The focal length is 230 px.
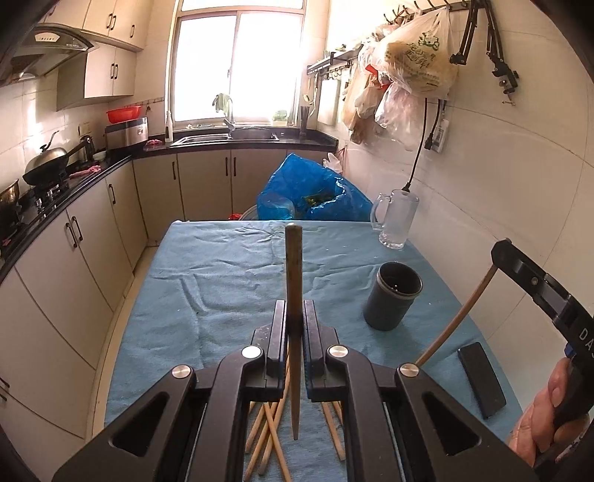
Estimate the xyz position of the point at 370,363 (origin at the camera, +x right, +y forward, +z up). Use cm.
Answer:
(2.7, 7.0, -4.1)

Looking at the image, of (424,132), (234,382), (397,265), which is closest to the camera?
(234,382)

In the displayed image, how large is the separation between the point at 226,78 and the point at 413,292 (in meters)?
2.099

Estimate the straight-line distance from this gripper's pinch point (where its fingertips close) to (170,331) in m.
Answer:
0.297

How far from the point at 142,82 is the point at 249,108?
3.469 feet

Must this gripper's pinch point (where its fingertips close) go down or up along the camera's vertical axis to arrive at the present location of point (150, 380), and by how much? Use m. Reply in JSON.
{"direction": "down", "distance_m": 0.157}

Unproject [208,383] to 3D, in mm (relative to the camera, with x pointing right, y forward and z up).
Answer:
(-30, 65, -47)

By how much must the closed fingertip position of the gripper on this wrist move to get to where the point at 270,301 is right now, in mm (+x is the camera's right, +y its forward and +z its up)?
(-44, 276, -63)

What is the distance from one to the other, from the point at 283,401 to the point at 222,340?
0.137 metres

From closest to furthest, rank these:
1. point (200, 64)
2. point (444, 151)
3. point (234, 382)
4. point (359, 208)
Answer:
1. point (234, 382)
2. point (444, 151)
3. point (359, 208)
4. point (200, 64)

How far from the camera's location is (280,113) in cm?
176.2

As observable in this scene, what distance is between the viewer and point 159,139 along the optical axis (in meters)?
1.524

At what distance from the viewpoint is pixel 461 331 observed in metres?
0.363

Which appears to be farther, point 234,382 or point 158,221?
point 158,221

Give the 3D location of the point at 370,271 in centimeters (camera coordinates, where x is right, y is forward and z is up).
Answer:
(17.5, 50.4, -5.5)

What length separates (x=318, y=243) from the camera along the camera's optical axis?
58.1 cm

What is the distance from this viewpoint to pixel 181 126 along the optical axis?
166.5 centimetres

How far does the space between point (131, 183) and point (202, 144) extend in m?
0.577

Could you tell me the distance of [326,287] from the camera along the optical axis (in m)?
0.453

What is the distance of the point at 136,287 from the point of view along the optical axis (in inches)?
49.54

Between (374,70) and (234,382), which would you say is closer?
(234,382)

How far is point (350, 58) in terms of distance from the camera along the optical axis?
959 mm

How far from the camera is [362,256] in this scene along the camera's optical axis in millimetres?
553

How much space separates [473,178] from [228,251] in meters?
0.686

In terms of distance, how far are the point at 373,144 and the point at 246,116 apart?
1.304 meters

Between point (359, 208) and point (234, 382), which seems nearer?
point (234, 382)

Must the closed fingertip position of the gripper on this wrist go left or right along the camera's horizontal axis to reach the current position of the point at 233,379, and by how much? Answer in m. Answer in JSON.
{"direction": "left", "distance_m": 0.020}
